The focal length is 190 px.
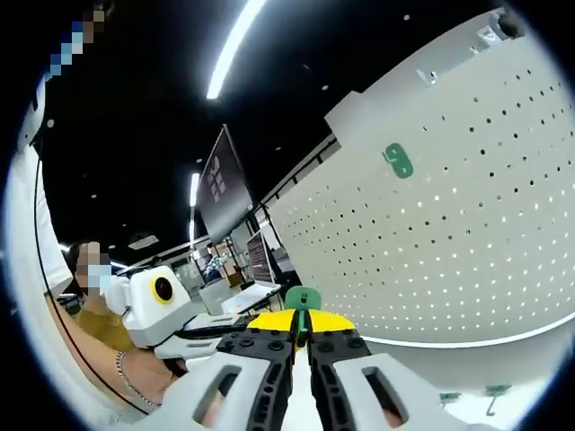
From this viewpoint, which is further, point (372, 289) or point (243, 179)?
point (243, 179)

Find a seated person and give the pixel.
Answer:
(95, 311)

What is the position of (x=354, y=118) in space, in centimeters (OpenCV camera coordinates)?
(86.3, -159.1, 254.4)

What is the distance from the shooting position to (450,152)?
5.84 inches

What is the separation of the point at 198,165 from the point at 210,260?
2587 millimetres

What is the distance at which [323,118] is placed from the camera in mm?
2911

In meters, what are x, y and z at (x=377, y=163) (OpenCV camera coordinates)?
(0.104, -0.075, 0.227)

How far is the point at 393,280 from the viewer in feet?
0.852

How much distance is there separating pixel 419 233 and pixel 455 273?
7.9 cm

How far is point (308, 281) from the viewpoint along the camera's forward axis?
0.446 metres

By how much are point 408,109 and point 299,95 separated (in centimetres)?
268.8

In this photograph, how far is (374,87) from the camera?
2.150 metres

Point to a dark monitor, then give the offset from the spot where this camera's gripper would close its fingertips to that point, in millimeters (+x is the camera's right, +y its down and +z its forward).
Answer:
[220, 193], offset (-347, -174, 640)

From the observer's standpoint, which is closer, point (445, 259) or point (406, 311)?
point (445, 259)

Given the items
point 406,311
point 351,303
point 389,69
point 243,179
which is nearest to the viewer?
point 406,311

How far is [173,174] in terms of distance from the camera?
8.912ft

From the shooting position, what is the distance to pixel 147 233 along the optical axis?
4.101 meters

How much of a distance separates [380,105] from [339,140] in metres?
0.907

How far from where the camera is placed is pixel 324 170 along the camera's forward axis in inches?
11.78
